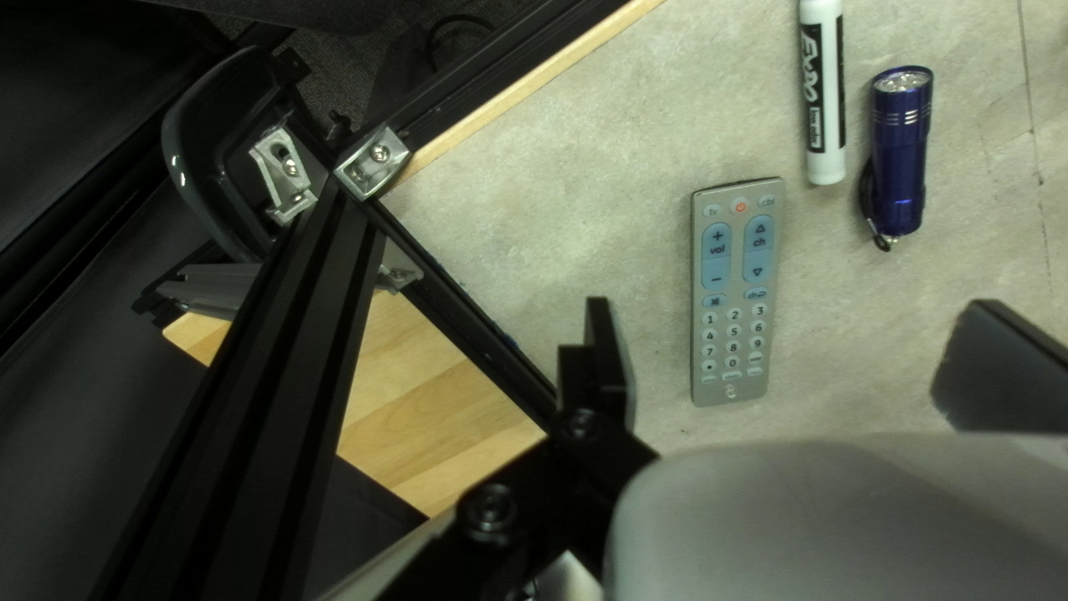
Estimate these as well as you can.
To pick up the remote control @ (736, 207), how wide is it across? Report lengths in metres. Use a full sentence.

A grasp on the remote control @ (736, 207) requires a jaw opening of about 0.048 metres.

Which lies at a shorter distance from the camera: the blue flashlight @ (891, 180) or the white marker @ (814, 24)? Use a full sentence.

Between the blue flashlight @ (891, 180) and the white marker @ (814, 24), the one closer to the camera is the white marker.

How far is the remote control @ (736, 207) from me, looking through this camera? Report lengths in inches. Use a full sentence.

The distance from the camera to the remote control @ (736, 207) is 12.1 inches.

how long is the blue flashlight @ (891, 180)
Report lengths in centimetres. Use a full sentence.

Along its longest axis, the blue flashlight @ (891, 180) measures 9.8 centimetres.

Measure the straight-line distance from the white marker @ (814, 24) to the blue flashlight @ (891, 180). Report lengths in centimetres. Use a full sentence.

The actual distance between the white marker @ (814, 24) and the blue flashlight @ (891, 180) is close to 9.6 centimetres.

